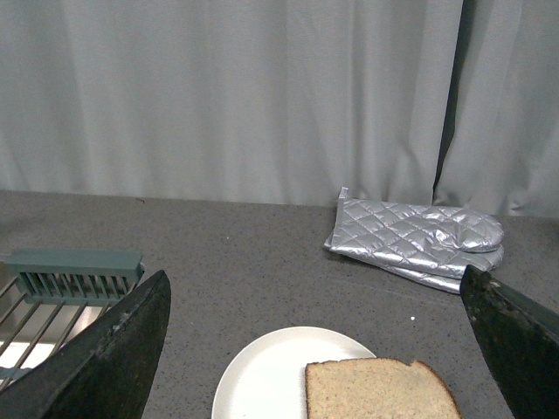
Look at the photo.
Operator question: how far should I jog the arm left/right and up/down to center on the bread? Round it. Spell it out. right: nine centimetres, down: twenty-five centimetres
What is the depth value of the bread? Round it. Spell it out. thirty-three centimetres
